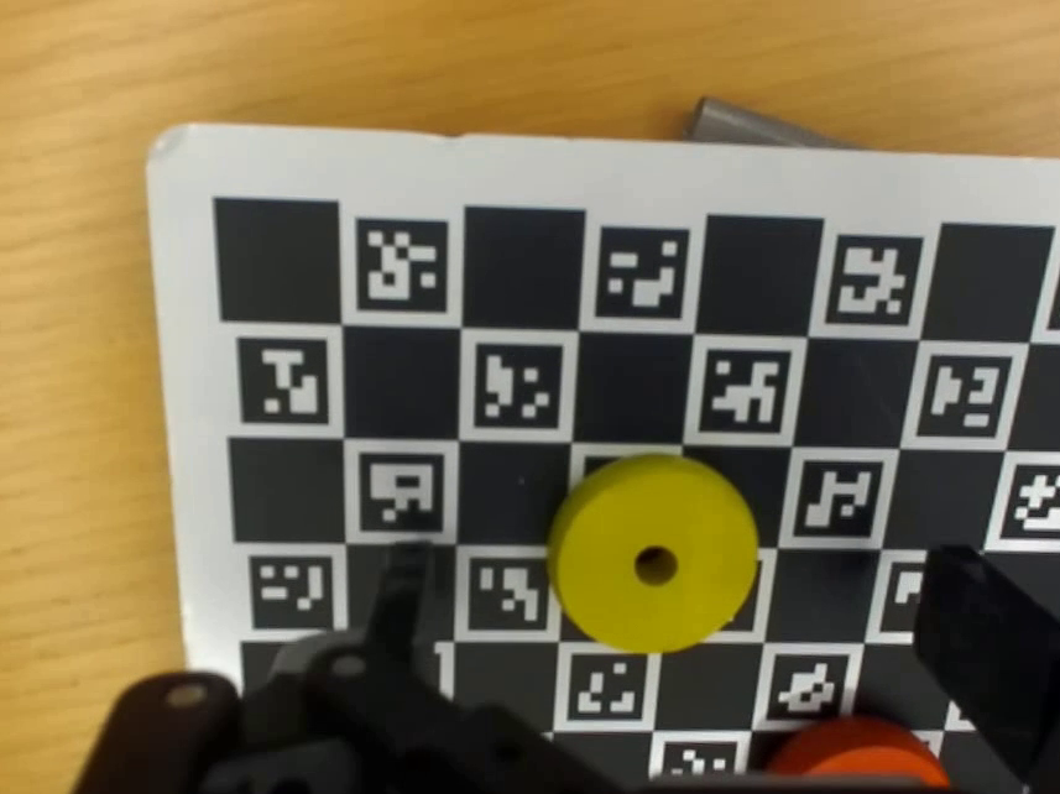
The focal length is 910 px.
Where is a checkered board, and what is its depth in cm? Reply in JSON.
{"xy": [406, 167], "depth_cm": 14.5}
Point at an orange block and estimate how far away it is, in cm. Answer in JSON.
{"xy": [857, 748], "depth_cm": 17.2}
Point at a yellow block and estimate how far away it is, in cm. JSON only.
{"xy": [616, 558], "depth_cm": 15.7}
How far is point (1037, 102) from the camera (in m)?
0.168
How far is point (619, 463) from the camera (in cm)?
15.9
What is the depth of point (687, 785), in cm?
9.8
